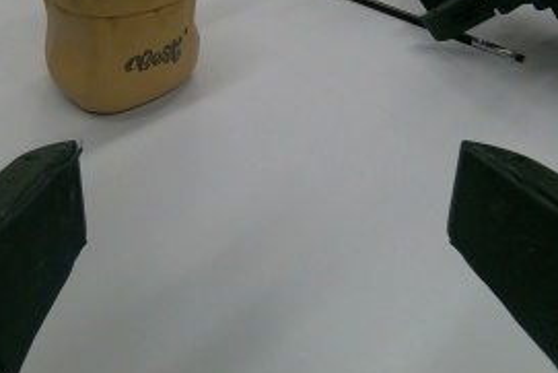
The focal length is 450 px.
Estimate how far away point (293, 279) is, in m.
0.18
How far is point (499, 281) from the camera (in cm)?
8.1
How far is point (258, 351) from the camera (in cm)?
16.4
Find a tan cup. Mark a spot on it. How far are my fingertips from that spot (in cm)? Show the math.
Where the fingertips would meet: at (259, 167), depth: about 11.4 cm
Tan cup: at (122, 42), depth: about 21.2 cm
Forward = object depth - fingertip depth = 21.2 - 11.4 = 9.8 cm
Right of the fingertips: about -5.6 cm
Down from the fingertips: about -5.3 cm
Distance = sqrt(forward^2 + right^2 + down^2) = sqrt(9.8^2 + (-5.6)^2 + (-5.3)^2) = 12.5 cm
